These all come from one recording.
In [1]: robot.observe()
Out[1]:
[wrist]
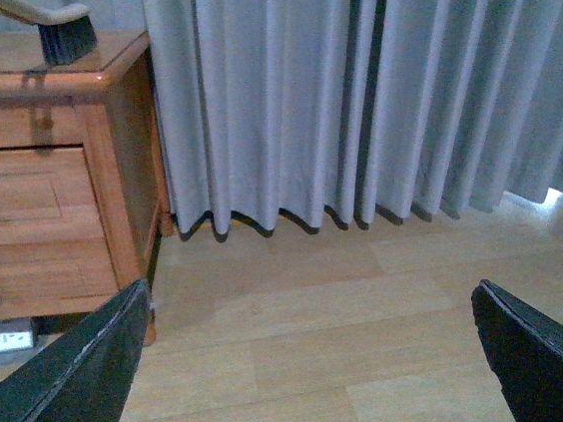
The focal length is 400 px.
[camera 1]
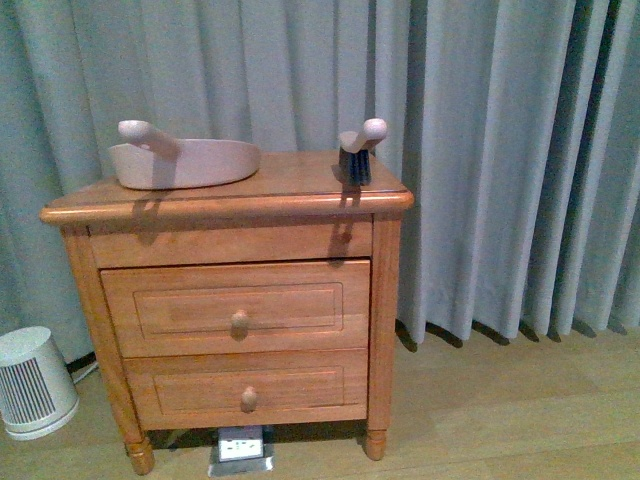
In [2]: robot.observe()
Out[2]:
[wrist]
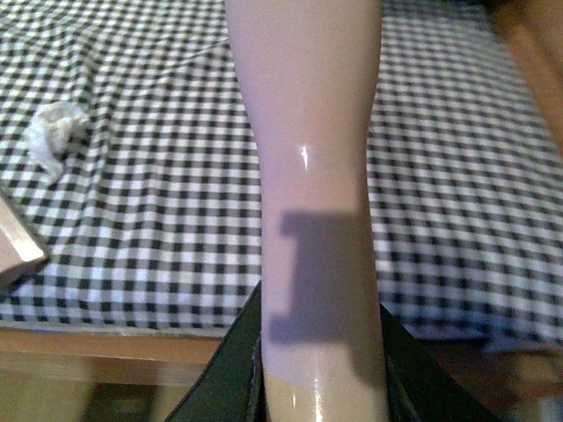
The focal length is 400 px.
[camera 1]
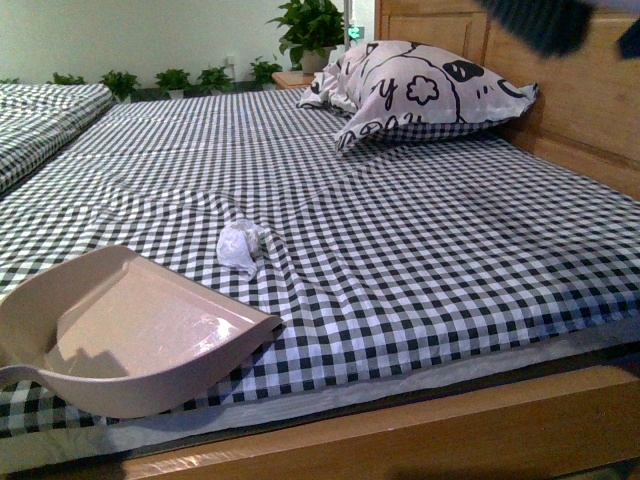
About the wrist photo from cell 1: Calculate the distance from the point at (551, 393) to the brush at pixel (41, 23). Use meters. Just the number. 0.611
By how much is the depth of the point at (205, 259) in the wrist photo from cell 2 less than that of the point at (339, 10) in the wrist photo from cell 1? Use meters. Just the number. 0.398
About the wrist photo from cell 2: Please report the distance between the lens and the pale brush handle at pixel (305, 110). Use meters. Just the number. 0.085
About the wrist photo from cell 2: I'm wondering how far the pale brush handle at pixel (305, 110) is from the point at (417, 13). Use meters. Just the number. 0.633
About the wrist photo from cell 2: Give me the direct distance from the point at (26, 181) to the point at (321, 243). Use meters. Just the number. 0.438
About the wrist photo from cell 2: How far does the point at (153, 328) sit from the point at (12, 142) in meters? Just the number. 0.262
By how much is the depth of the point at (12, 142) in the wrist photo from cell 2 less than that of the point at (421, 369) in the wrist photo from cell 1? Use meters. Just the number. 0.322
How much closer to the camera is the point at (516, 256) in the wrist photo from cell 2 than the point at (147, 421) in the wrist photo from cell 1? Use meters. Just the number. 0.260
